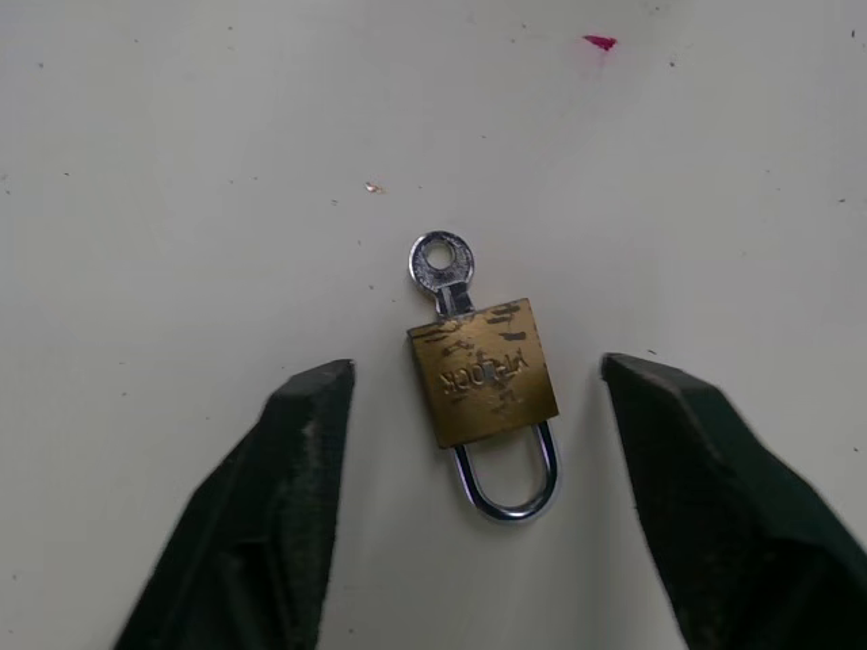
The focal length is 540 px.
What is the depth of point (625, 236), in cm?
11.6
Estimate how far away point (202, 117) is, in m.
0.110
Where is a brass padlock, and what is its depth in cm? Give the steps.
Position in the image: (480, 359)
Opposite edges: (446, 232), (522, 519)
Apparent span = √((522 - 446)² + (519 - 232)²) = 297 px
Actual span ≈ 6.0 cm
Depth = focal length × actual span / apparent span = 540 × 6.0 / 297 = 10.9 cm
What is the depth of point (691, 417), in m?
0.072
